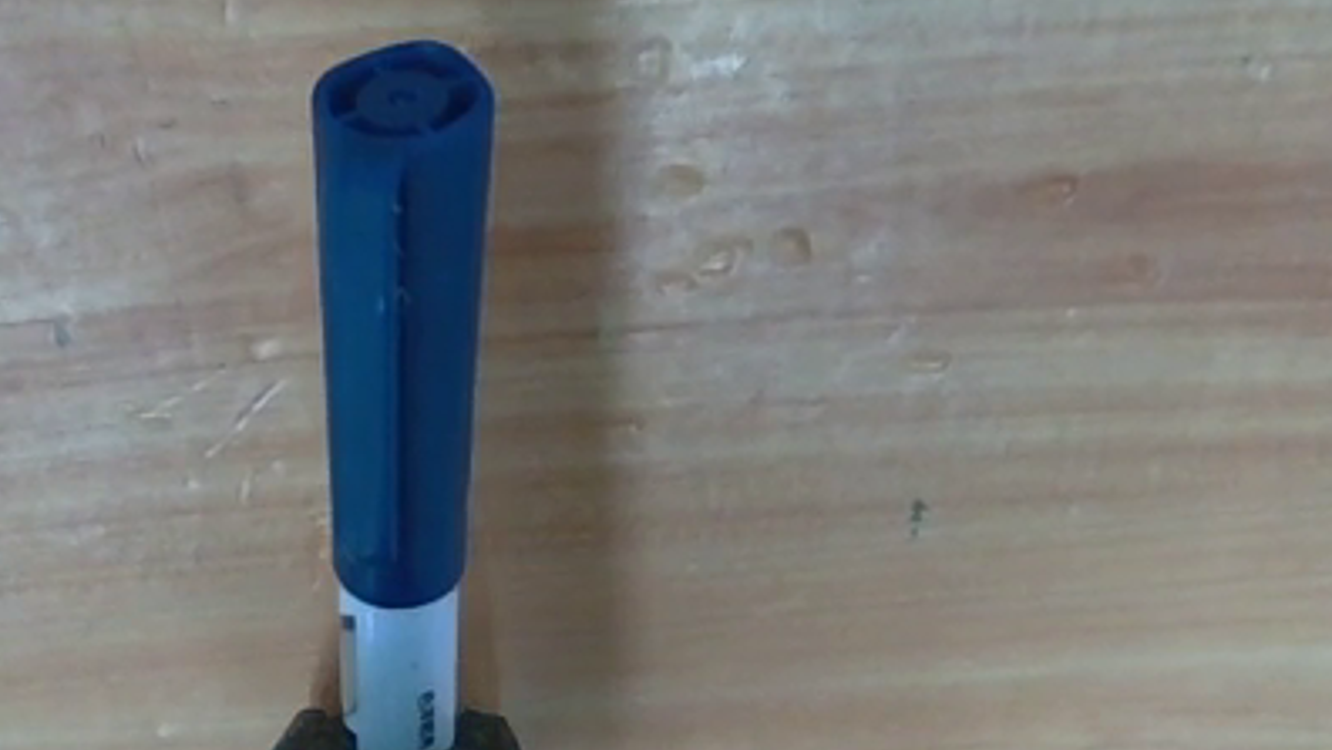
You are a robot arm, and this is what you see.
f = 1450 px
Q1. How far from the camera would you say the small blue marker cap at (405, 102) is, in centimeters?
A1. That's 9.5 cm.

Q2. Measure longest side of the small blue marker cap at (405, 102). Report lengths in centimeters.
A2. It's 4.3 cm long.

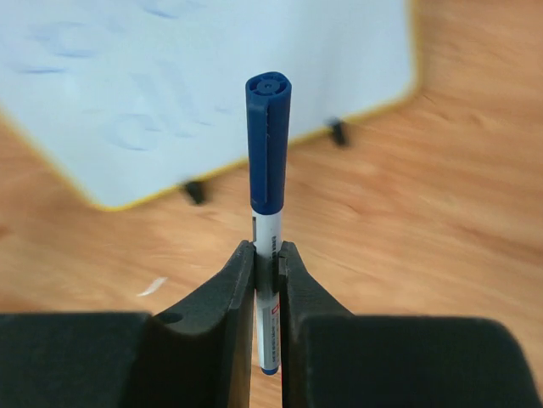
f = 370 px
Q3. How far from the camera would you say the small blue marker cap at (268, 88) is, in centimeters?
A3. That's 9.5 cm.

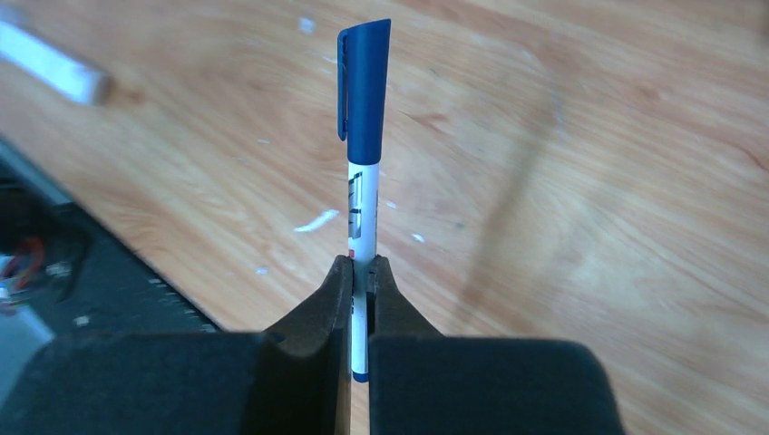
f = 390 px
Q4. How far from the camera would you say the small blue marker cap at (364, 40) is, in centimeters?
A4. That's 10.5 cm.

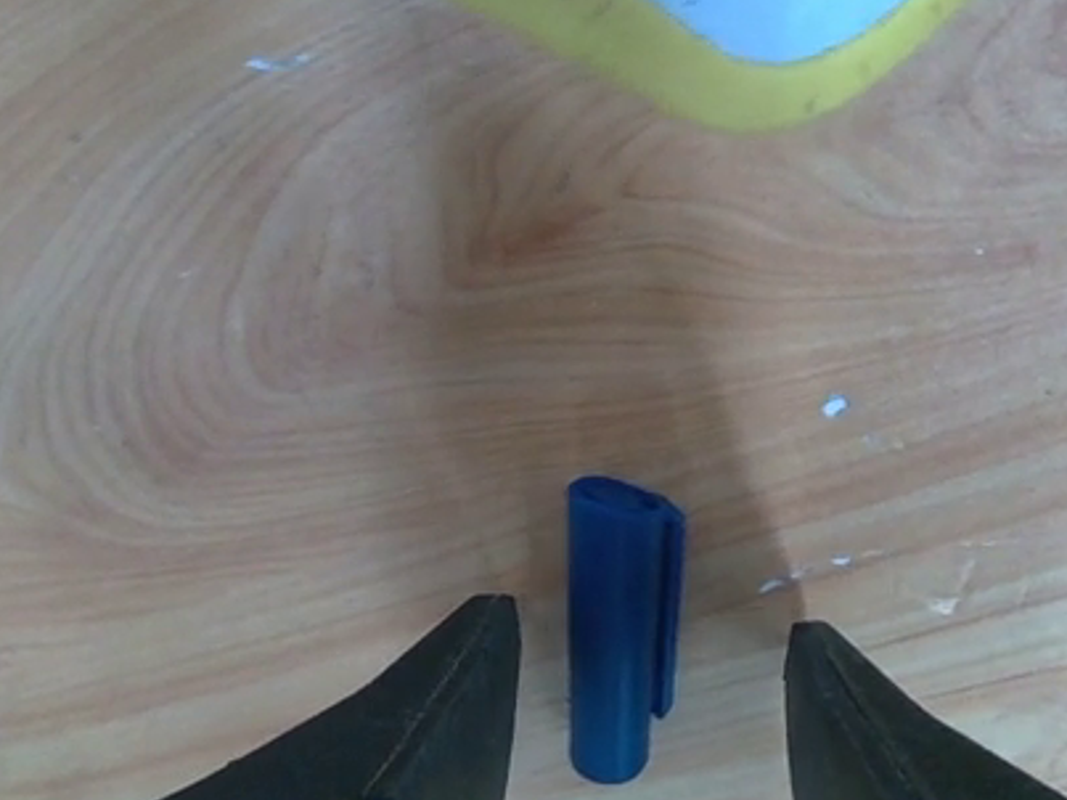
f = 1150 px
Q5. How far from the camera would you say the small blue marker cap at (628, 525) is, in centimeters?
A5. That's 14.0 cm.

